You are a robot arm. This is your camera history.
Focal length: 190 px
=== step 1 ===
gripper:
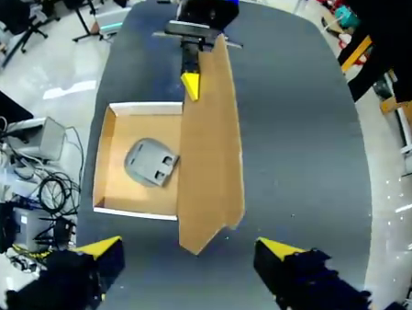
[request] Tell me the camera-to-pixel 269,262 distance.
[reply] 8.3 centimetres
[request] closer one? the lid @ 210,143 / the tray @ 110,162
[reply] the lid
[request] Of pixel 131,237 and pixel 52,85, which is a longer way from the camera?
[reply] pixel 52,85
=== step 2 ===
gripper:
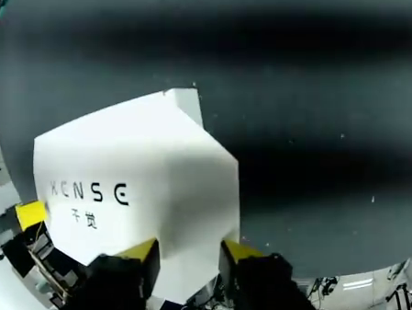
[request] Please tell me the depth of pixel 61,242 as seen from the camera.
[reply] 16.5 centimetres
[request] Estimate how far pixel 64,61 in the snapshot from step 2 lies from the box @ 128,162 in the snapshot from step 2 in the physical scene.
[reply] 17.0 centimetres
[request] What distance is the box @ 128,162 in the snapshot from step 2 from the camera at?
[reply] 12.1 centimetres
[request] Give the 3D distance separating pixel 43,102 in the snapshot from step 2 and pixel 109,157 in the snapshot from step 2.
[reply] 19.9 centimetres
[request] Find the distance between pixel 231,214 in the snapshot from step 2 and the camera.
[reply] 11.7 centimetres
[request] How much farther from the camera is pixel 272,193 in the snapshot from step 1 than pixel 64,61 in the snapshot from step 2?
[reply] 18.2 centimetres
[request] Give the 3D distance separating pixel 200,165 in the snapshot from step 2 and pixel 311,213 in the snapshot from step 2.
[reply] 9.9 centimetres
